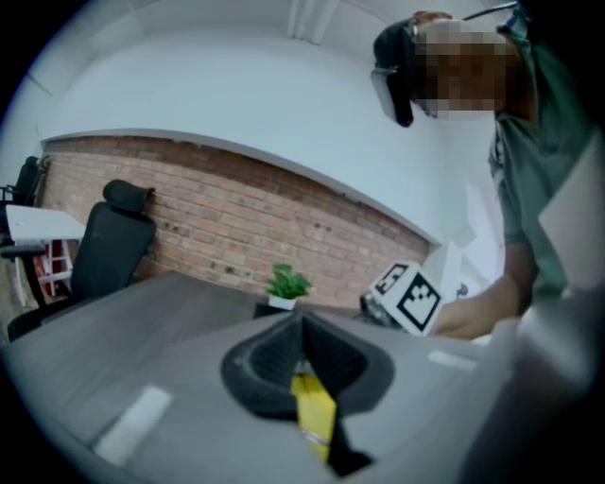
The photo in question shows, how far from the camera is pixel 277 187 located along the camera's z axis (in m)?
0.697

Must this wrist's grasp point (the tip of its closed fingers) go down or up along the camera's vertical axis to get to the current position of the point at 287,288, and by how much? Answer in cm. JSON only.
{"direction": "down", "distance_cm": 11.6}

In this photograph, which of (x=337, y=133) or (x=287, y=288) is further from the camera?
(x=337, y=133)

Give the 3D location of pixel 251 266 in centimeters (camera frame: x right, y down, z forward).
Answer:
(-25.5, 11.9, 67.2)

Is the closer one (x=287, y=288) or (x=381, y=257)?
(x=287, y=288)

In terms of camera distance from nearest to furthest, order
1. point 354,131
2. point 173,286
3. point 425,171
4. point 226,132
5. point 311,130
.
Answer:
point 173,286
point 226,132
point 311,130
point 354,131
point 425,171

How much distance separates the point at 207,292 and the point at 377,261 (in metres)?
0.973

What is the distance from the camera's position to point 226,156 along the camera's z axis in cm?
62.1

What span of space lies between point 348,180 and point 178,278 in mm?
921

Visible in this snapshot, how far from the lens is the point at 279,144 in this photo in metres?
0.565

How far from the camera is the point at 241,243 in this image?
65.8 centimetres

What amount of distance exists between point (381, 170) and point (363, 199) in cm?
21.4

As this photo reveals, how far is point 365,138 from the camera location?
69.4 cm

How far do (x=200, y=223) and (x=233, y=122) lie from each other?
1.647 feet

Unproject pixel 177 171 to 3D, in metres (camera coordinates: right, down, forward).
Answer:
(-0.658, -0.366, 0.555)

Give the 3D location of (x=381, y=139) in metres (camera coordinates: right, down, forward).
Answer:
(0.490, -0.651, 0.730)

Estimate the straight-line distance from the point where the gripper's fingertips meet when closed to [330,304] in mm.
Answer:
774

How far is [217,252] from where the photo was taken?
62.8 centimetres

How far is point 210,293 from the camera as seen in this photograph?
511 millimetres

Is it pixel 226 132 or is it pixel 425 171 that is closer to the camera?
pixel 226 132

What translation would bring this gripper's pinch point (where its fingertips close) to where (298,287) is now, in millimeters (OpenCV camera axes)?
(-29, 115, 399)

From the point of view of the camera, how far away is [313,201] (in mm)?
751

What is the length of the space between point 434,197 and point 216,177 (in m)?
1.521

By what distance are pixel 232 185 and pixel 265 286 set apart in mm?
532

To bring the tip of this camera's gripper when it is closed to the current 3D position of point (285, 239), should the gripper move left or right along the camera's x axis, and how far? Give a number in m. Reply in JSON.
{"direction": "left", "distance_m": 0.099}

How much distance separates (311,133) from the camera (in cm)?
60.4

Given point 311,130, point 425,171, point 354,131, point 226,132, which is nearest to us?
point 226,132
